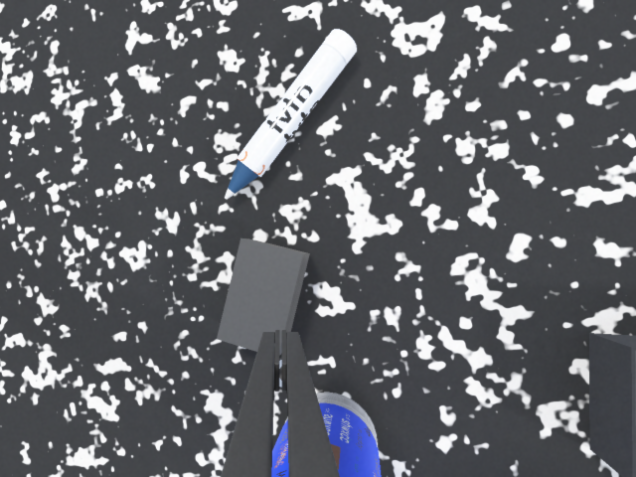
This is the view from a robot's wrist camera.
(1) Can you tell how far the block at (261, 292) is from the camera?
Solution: Approx. 18.0 centimetres.
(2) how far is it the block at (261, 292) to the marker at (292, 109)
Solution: Approx. 9.1 centimetres.
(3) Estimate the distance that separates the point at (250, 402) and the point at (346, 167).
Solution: Approx. 13.6 centimetres.
